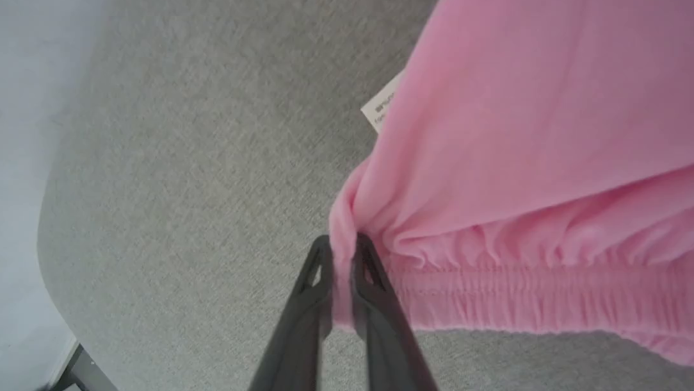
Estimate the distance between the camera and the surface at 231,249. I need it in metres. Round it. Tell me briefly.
Depth: 0.17 m.
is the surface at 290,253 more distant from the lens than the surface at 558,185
Yes.
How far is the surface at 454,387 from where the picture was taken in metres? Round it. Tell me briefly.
Depth: 0.13 m.
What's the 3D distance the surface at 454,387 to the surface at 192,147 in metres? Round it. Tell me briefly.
It comes to 0.18 m.
